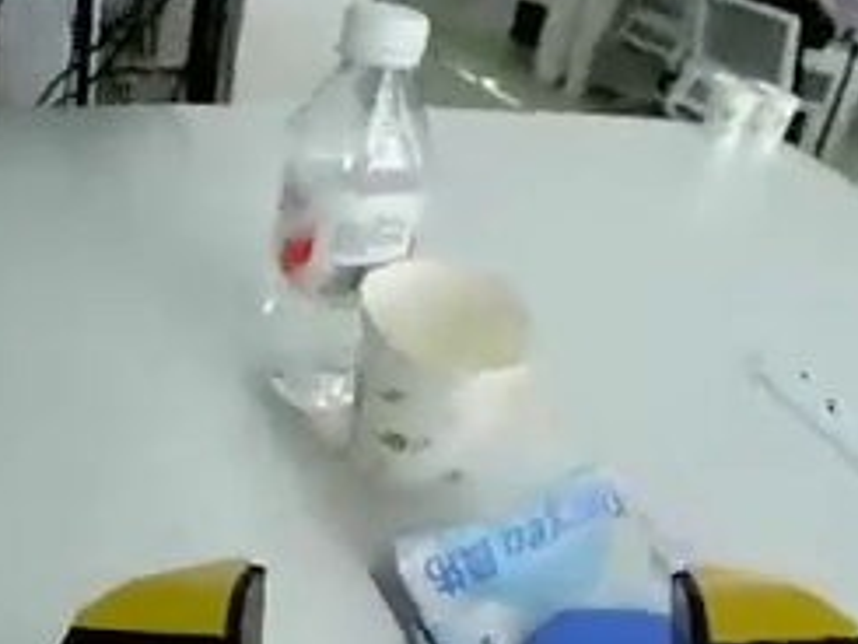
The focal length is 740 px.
The estimated width of the cup at x=443, y=376 is 62 mm.
The distance from the camera to the bottle at x=348, y=211 is 279 mm.
Going straight from the cup at x=443, y=376 to the bottle at x=348, y=211 covers 74 mm.
